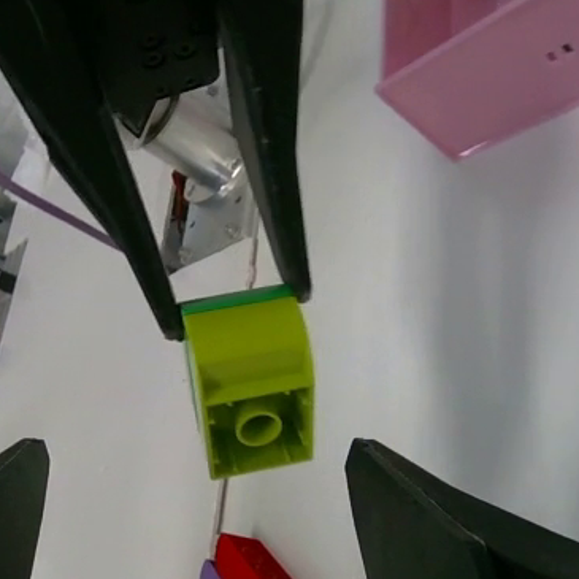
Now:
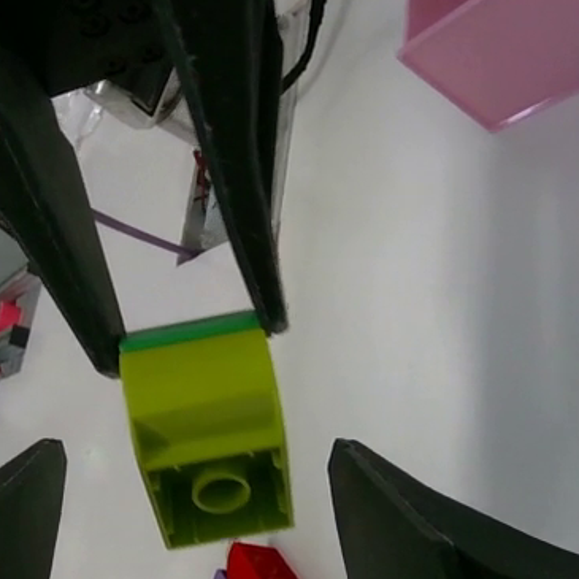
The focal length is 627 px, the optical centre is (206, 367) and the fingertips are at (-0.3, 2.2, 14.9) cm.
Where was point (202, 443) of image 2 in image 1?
[249, 385]
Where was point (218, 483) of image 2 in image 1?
[257, 418]
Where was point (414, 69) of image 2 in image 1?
[389, 102]
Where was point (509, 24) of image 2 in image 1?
[474, 68]
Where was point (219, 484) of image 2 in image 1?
[258, 420]
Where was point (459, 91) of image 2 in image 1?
[428, 124]
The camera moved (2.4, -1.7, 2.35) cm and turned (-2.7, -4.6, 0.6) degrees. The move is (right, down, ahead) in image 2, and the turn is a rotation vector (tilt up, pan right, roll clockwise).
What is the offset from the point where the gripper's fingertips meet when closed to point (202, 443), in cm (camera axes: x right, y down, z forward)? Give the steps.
Same point in image 1: (249, 385)
Lens distortion: small
With the camera's turn undone = (249, 385) rotated by (2.7, 4.6, -0.6) degrees = (300, 355)
Shift in x = 300 - 202 = 98 px
Pixels from centre = 300 - 206 = 94 px
Depth = (focal length * move right - pixels from centre * move ahead) / shift = (627 * 2.4 - 94 * 2.35) / 98 = (1504.8 - 220.9) / 98 = 1283.9 / 98 = 13.1 cm
Right of the camera = (x - centre x) * depth / focal length = (202 - 206) * 13.1 / 627 = -0.1 cm
Down from the camera = (y - centre y) * depth / focal length = (443 - 367) * 13.1 / 627 = 1.6 cm
Offset = (right, down, depth) - fingertips = (-0.1, 1.6, 13.1) - (-0.3, 2.2, 14.9) = (0.2, -0.6, -1.8) cm
Between the fingers? maybe
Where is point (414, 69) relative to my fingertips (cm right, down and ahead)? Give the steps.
Same point in image 1: (389, 102)
Lens distortion: small
With the camera's turn undone = (389, 102) rotated by (2.7, 4.6, -0.6) degrees = (447, 56)
Shift in x = 447 - 414 = 33 px
Pixels from centre = 447 - 206 = 241 px
Depth = (focal length * move right - pixels from centre * move ahead) / shift = (627 * 2.4 - 241 * 2.35) / 33 = (1504.8 - 566.35) / 33 = 938.45 / 33 = 28.4 cm
Right of the camera ~ 9.5 cm
Down from the camera ~ -13.7 cm
Offset = (right, down, depth) - fingertips = (9.5, -13.7, 28.4) - (-0.3, 2.2, 14.9) = (9.8, -15.9, 13.5) cm
Between the fingers? no
